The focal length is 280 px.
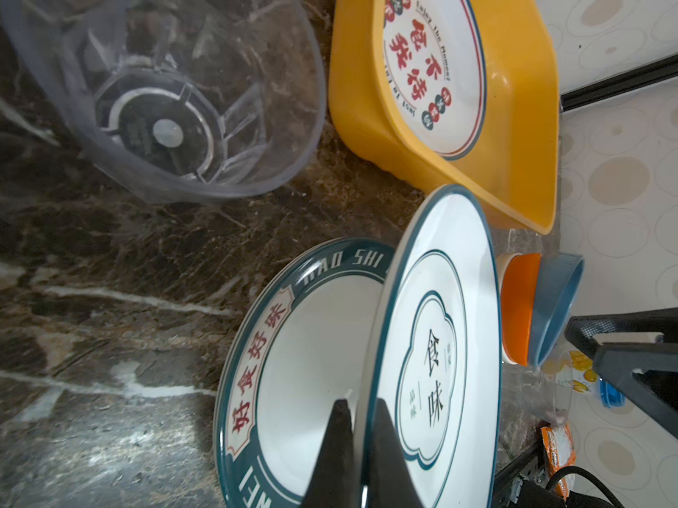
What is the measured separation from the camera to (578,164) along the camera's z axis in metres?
0.665

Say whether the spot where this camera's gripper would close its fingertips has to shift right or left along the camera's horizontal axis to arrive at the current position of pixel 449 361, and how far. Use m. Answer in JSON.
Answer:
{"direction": "right", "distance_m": 0.066}

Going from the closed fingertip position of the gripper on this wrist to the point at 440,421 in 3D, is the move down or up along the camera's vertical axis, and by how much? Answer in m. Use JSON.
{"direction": "down", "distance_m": 0.041}

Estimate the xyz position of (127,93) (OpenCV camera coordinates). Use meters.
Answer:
(-0.105, -0.075, 0.149)

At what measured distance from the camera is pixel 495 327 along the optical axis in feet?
0.707

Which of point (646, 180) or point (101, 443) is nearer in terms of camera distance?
point (101, 443)

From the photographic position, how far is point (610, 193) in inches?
24.10

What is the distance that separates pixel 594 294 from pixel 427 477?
71.2 centimetres

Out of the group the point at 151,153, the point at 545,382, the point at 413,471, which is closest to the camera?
the point at 413,471

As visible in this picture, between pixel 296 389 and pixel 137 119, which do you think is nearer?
pixel 137 119

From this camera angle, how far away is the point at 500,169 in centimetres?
41.0

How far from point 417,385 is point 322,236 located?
12.1 cm

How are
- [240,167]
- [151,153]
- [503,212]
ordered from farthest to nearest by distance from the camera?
[503,212] → [240,167] → [151,153]

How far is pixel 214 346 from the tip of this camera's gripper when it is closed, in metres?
0.111

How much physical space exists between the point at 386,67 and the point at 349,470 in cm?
27.4

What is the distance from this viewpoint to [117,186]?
14.7 centimetres

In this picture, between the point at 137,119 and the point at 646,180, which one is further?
the point at 646,180

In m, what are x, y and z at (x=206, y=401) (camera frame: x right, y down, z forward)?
(-0.076, 0.080, 0.170)

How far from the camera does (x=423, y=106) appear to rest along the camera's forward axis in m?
0.278

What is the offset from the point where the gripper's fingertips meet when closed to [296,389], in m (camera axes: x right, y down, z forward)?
(-0.033, 0.033, 0.096)

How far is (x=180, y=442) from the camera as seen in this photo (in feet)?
0.534

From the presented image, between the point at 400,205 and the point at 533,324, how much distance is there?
0.526 ft

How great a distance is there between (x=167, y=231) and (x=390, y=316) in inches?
5.30

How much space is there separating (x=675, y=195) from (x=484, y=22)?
56.4cm

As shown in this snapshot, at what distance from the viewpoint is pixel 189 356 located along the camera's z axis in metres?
0.165

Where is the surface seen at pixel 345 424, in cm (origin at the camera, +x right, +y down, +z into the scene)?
(0.2, 4.5, 8.0)

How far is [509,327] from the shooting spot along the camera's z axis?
263mm
